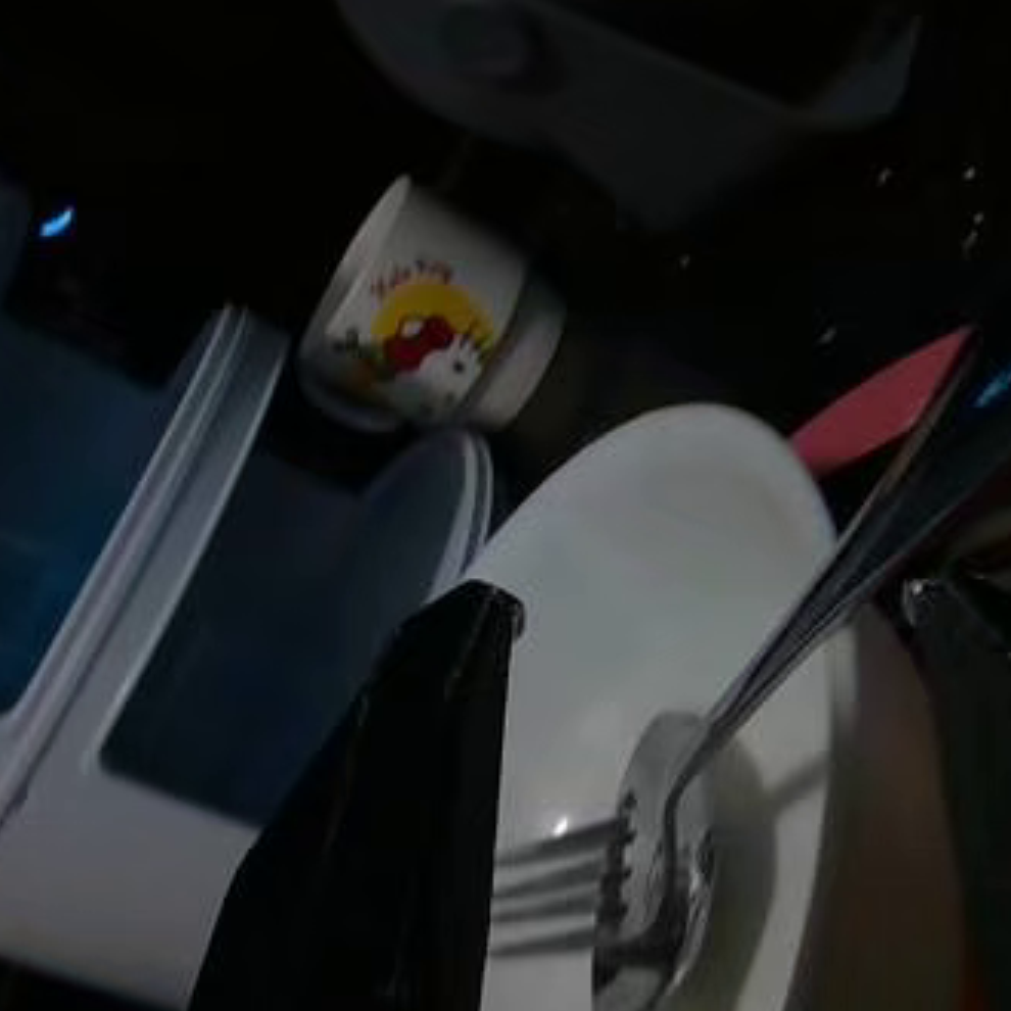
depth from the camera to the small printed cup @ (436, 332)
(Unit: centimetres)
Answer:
It's about 46.3 cm away.
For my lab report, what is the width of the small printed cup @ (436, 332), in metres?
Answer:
Maybe 0.086 m.
